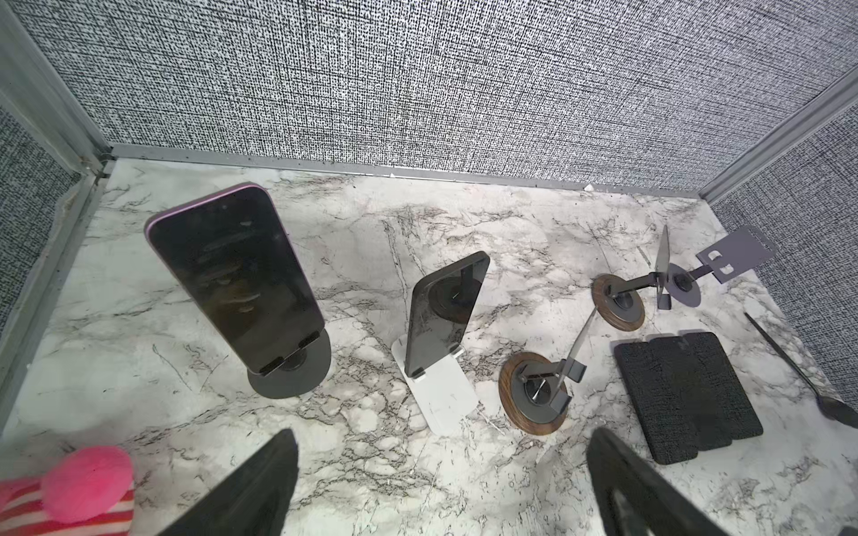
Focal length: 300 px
fingertips → the purple-edged phone at pixel (236, 274)	19.6 cm
